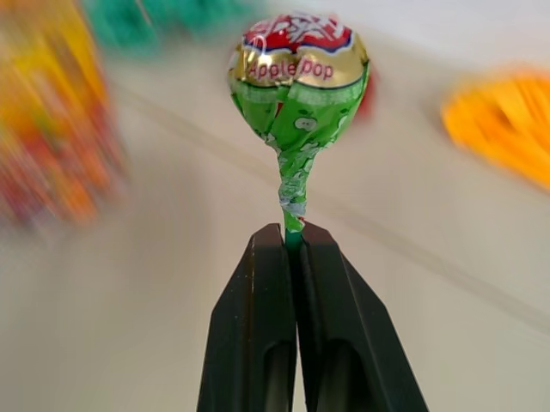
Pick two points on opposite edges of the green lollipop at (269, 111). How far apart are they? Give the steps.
Actual span ≈ 2.8 cm
Edge pixels: (231, 94), (334, 141)
Apparent span = √((334 - 231)² + (141 - 94)²) = 113 px
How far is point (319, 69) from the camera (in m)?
0.08
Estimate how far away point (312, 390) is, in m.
0.06
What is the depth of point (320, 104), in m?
0.08
